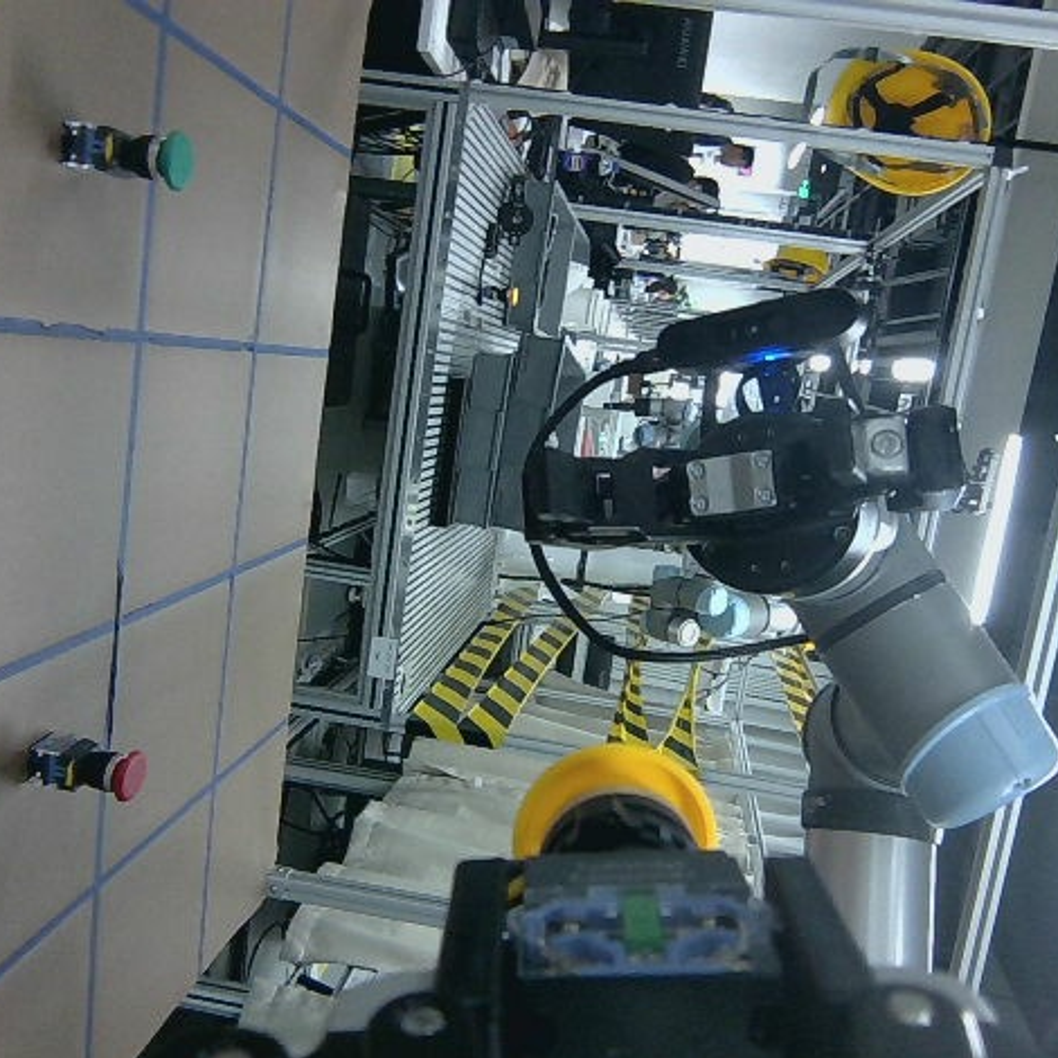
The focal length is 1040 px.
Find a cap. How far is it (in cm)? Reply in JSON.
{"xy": [176, 151], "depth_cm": 78.2}
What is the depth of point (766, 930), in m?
0.134
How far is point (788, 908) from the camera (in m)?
0.136
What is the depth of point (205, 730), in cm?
113.5
